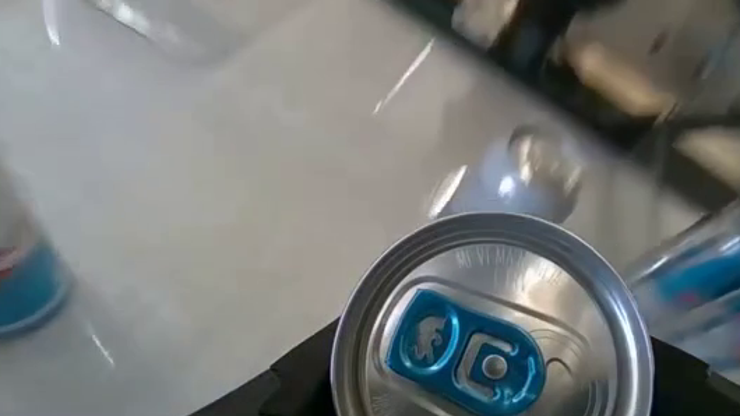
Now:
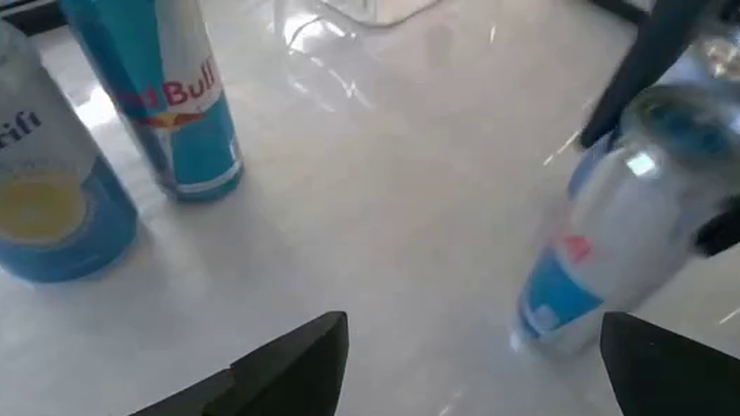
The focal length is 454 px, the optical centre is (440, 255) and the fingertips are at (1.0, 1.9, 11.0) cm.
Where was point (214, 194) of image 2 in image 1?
[35, 327]
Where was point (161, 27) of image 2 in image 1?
out of view
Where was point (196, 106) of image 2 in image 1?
[10, 261]
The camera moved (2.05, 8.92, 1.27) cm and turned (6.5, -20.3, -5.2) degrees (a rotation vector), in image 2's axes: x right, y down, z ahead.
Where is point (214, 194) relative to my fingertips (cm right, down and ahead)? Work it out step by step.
Same point in image 1: (35, 327)
Lens distortion: small
With the camera's turn undone = (35, 327) rotated by (-6.5, 20.3, 5.2) degrees = (252, 337)
Disparity in y = 337 - 194 = 143 px
Pixels from centre = 337 - 255 = 82 px
Depth = (focal length * move down - pixels from centre * move ahead) / disparity = (454 * 8.92 - 82 * 1.27) / 143 = (4049.68 - 104.14) / 143 = 3945.54 / 143 = 27.6 cm
Right of the camera ~ -13.9 cm
Down from the camera ~ -3.7 cm
Offset = (right, down, depth) - fingertips = (-13.9, -3.7, 27.6) - (1.0, 1.9, 11.0) = (-14.9, -5.6, 16.6) cm
Would closing now pinch that exact spot? no
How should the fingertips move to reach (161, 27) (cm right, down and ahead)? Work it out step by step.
Same point in image 1: out of view, so can't triangulate
Depth by eye ~ 18.9 cm
Right of the camera ~ -11.8 cm
Down from the camera ~ -9.6 cm
Offset = (right, down, depth) - fingertips = (-11.8, -9.6, 18.9) - (1.0, 1.9, 11.0) = (-12.8, -11.5, 7.9) cm
Would closing now pinch that exact spot? no
